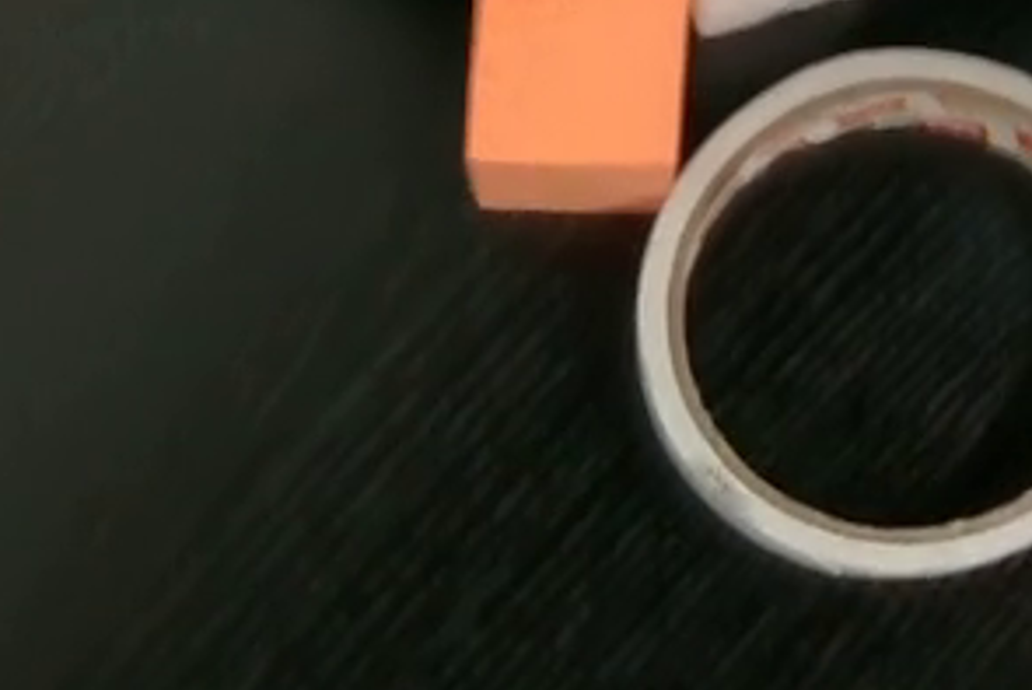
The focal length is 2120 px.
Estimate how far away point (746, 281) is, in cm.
41.4
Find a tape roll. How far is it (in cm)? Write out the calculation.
Location: (932, 92)
Endpoints: (909, 50), (909, 579)
Size in pixels = 579 - 50 = 529 px
True size ≈ 10.3 cm
Depth = focal length × true size / size in pixels = 2120 × 10.3 / 529 = 41.3 cm
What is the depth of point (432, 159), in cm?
42.3
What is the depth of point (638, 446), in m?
0.408
